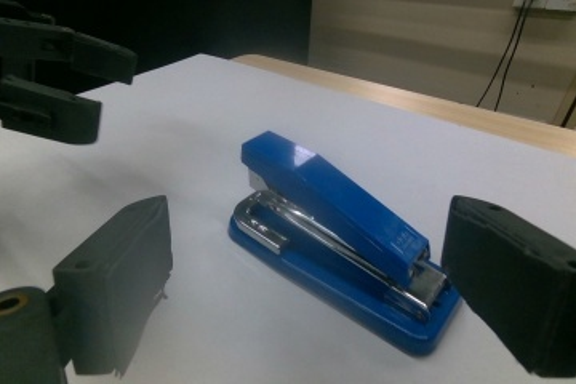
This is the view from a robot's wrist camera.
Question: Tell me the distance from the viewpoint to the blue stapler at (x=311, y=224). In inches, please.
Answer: 7.5 inches

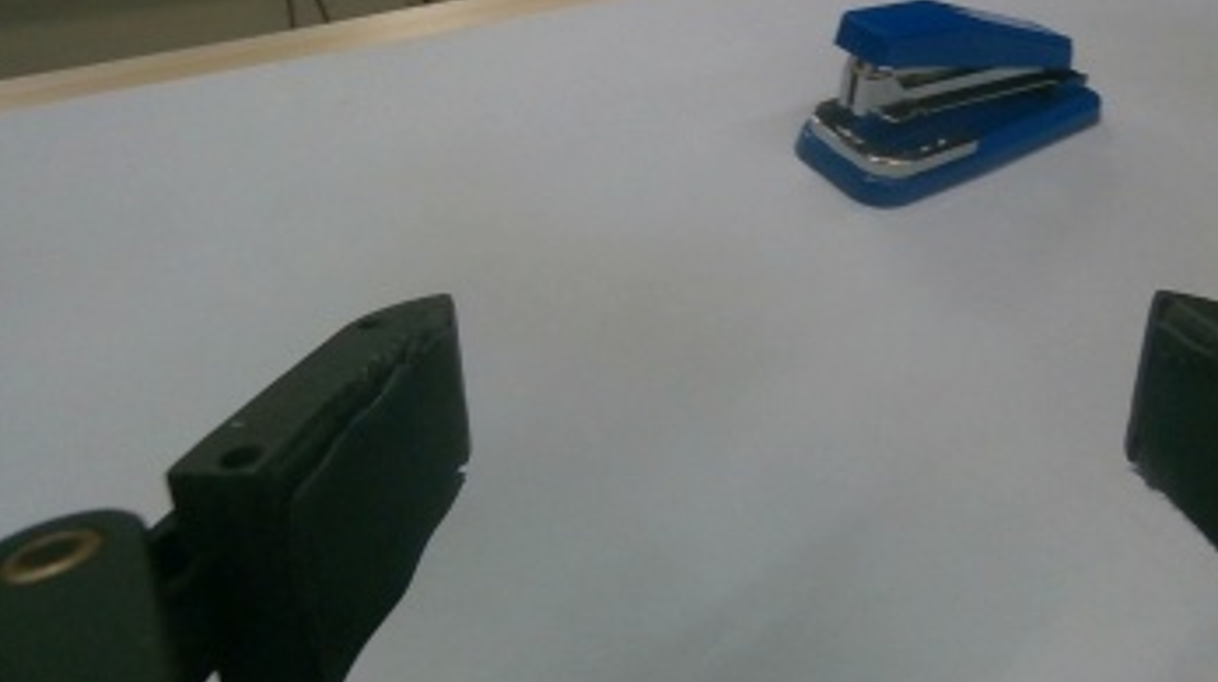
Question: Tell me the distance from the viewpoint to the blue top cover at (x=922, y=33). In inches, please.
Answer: 10.2 inches

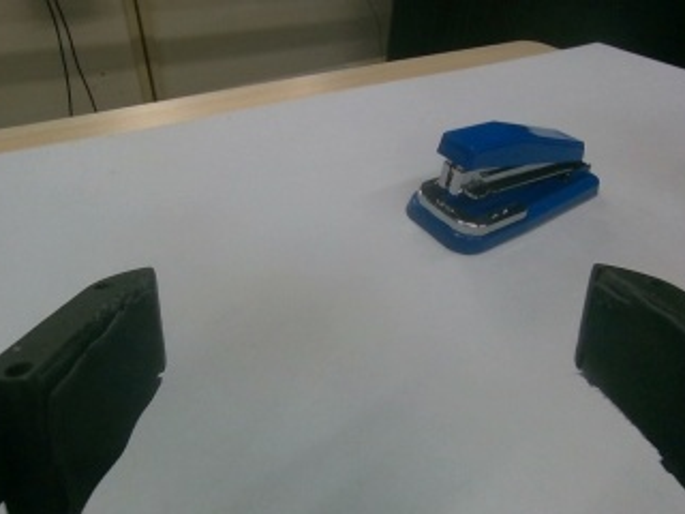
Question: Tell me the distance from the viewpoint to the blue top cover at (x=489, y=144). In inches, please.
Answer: 9.5 inches

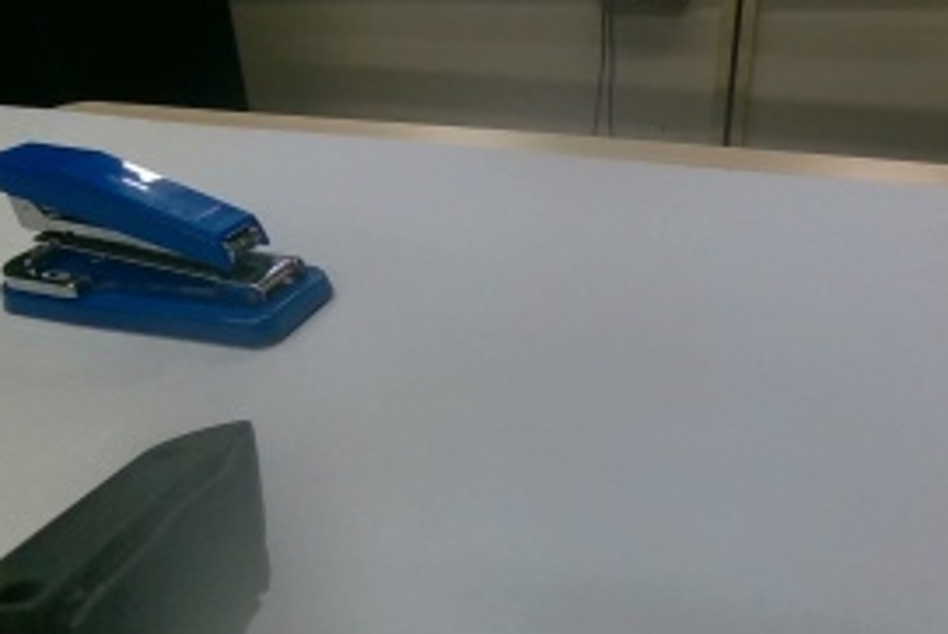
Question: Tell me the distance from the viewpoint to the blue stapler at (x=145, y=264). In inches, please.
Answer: 11.4 inches

